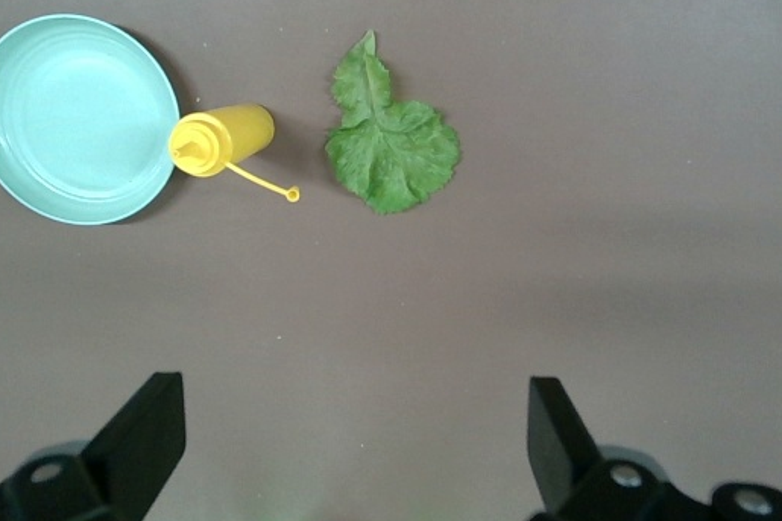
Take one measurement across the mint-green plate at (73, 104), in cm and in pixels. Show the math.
Real span ≈ 19.7 cm
Opposite edges: (75, 15), (75, 224)
Span in the image = 224 - 15 = 209 px
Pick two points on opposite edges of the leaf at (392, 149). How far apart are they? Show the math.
Real span ≈ 14.3 cm
Opposite edges: (334, 80), (429, 194)
Span in the image = √((429 - 334)² + (194 - 80)²) = 148 px
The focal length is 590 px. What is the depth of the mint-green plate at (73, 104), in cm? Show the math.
Depth = focal length · real span / span in the image = 590 · 19.7 / 209 = 55.6 cm
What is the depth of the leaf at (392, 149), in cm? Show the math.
Depth = focal length · real span / span in the image = 590 · 14.3 / 148 = 57.0 cm
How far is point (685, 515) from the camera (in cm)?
10.1
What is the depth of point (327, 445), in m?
0.64
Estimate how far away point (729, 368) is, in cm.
60.7
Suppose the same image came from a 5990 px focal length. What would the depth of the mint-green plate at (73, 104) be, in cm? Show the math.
Depth = focal length · real span / span in the image = 5990 · 19.7 / 209 = 564.6 cm
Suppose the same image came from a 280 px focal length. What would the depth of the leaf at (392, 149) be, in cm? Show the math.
Depth = focal length · real span / span in the image = 280 · 14.3 / 148 = 27.1 cm
